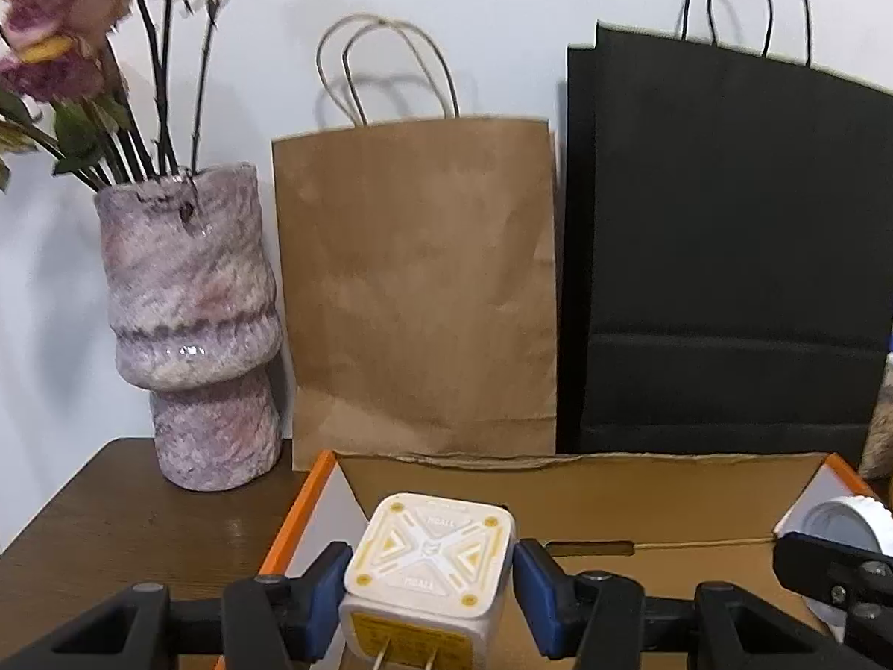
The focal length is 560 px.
If you cut out the white cube charger and the mottled pink vase and pasted them in a row reversing their left-to-right order, which would be leftmost, the white cube charger or the mottled pink vase?
The white cube charger
Hit the mottled pink vase sideways toward the nearest side edge of the frame. Which way is that, right or left?
Left
For a product photo, which of the white cube charger or the mottled pink vase would fit in the smaller light tent?
The white cube charger
Suppose the mottled pink vase and the white cube charger were shifted, keeping their distances from the camera, so it looked straight through both. Which would be in front, the mottled pink vase or the white cube charger?
The white cube charger
